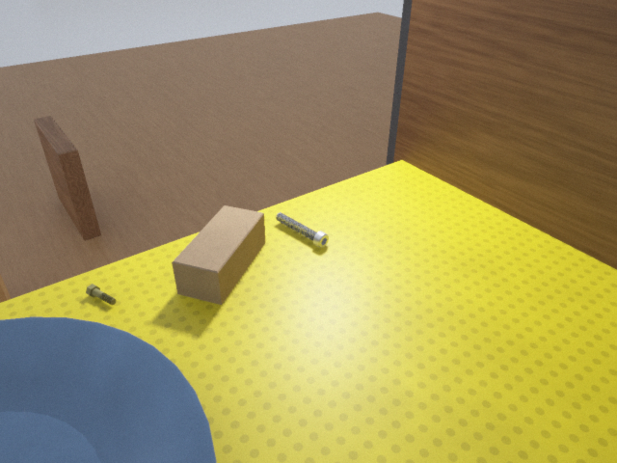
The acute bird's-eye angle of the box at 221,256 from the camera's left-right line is 71°.
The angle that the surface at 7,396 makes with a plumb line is 72°.
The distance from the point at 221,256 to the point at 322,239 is 9 centimetres.
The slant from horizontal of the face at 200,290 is 90°.
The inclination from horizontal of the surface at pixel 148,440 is 26°.
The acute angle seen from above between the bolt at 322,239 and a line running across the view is 44°.
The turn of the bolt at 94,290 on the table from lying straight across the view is 32°.
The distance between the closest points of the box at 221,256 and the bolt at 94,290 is 4 centimetres.
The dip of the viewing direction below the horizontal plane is 34°.
